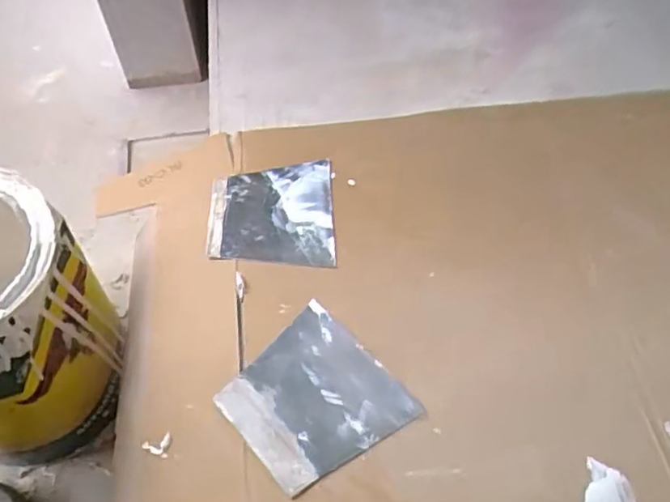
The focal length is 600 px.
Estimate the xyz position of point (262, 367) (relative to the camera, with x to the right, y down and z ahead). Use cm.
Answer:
(-5.0, 8.0, 41.3)

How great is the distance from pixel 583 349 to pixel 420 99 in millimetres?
268

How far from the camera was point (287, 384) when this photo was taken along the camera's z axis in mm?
403

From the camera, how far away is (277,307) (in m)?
0.439

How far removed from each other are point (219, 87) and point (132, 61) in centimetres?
40.5

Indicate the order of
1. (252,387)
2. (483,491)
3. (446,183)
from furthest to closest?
(446,183)
(252,387)
(483,491)

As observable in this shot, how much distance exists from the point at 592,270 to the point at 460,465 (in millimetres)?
202

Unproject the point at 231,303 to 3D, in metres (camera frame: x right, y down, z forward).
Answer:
(-0.078, 0.039, 0.451)

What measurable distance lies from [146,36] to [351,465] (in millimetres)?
741

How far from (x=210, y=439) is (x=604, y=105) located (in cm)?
45.2

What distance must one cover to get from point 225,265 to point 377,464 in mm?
189

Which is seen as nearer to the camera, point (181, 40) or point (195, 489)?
point (195, 489)

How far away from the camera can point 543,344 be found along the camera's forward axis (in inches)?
16.76

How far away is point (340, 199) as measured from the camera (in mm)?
508

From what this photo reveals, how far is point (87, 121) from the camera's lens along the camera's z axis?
2.603ft

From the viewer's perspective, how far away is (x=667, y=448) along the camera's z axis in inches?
14.81

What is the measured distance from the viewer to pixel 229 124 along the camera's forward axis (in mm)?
564

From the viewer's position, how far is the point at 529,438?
38.3cm

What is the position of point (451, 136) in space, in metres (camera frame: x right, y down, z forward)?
(0.102, -0.101, 0.529)

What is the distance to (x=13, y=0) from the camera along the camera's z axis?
1.008 meters

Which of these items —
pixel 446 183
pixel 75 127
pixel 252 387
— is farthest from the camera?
pixel 75 127

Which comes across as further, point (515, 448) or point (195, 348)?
point (195, 348)

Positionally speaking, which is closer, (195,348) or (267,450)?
(267,450)
